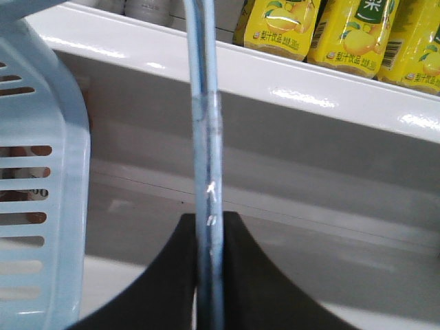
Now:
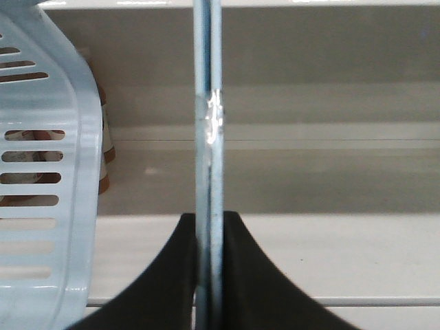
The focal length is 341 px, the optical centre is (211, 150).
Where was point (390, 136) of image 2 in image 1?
[349, 228]
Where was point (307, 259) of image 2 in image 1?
out of view
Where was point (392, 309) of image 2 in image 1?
out of view
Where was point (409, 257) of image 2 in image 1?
out of view
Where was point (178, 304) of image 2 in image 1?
on the gripper
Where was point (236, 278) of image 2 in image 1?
on the gripper
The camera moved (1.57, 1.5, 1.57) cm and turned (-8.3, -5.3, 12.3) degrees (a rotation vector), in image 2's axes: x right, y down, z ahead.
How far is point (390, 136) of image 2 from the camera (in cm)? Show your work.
Same point in image 1: (349, 228)
Lens distortion: small
Corrected for the turn = (349, 228) rotated by (8.3, 5.3, -12.3) degrees = (393, 145)
Shift in y = 145 - 136 = 9 px, too small to triangulate
Depth by eye ~ 62.9 cm
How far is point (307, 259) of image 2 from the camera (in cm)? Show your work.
Same point in image 1: out of view, so can't triangulate
Depth by eye ~ 37.3 cm
